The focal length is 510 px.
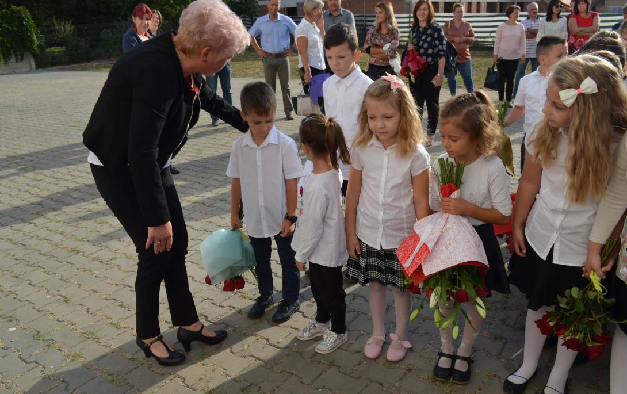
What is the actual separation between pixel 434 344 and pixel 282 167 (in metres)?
1.44

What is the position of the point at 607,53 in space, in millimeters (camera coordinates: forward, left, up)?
(2695, -1555, 762)

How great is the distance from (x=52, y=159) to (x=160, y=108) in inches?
254

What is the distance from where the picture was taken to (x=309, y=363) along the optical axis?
3006 millimetres

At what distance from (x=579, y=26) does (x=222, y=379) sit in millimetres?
8819

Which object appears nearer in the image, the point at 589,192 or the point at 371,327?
the point at 589,192

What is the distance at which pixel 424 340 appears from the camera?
3156 millimetres

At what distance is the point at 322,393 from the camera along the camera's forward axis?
2.76 m

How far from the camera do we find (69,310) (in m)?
3.72

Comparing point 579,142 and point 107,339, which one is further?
point 107,339

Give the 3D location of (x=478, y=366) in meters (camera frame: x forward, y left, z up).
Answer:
(2.88, -0.93, -0.96)

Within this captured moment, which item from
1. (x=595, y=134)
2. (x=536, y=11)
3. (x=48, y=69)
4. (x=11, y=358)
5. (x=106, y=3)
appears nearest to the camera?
(x=595, y=134)

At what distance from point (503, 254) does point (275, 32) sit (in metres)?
6.30

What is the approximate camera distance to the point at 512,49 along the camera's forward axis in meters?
9.42

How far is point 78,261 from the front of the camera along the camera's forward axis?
451cm

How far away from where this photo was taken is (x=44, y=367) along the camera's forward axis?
3098 mm

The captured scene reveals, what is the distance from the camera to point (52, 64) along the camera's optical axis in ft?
77.4

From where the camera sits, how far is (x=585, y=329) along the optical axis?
89.1 inches

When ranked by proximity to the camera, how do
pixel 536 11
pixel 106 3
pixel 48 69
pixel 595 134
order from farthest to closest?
pixel 106 3 > pixel 48 69 > pixel 536 11 > pixel 595 134

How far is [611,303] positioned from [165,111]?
2239 mm

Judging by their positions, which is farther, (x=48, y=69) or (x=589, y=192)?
(x=48, y=69)

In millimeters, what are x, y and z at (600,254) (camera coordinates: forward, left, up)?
(2301, -1299, -260)

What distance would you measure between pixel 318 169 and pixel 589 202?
136 cm
